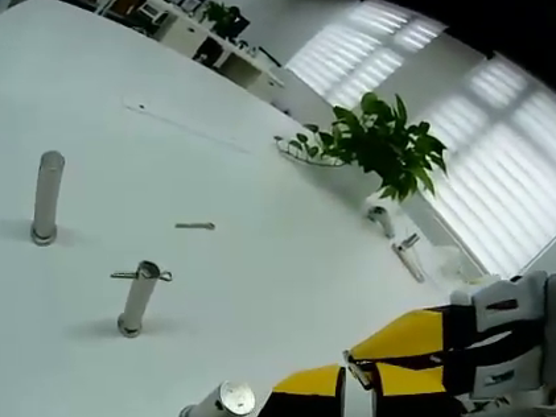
**For the point at (325, 176) and the point at (222, 52), which is farther from the camera? Reply in plain English.**
The point at (222, 52), by depth.

**Need the farther of the point at (313, 314) and the point at (547, 103) from the camera. Reply in plain English.**
The point at (547, 103), I'd say.

**I'd like the distance from the camera to the point at (218, 360). Reply in plain English.**
That's 19 cm.

**i need the depth for the point at (440, 48)
Reply in plain English.**
Maybe 245 cm.

**The point at (440, 48) to the point at (325, 176), how far? Reply in plain English.**
About 286 cm apart.

**So how far away from us is the point at (460, 108) in this picture? Reply in plain English.**
Somewhere near 220 cm.

**Q: distance between the point at (218, 360) and the point at (547, 103)? Reply in plain English.**
Close to 310 cm.

